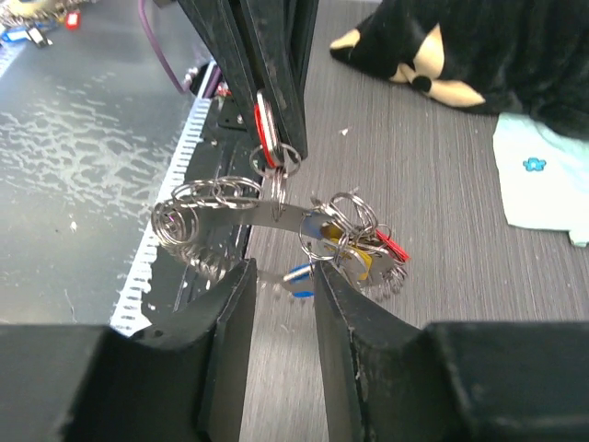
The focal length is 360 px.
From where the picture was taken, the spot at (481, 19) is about 44.1 cm away.
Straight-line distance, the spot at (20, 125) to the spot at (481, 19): 65.8 cm.
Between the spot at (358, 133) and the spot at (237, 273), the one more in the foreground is the spot at (237, 273).
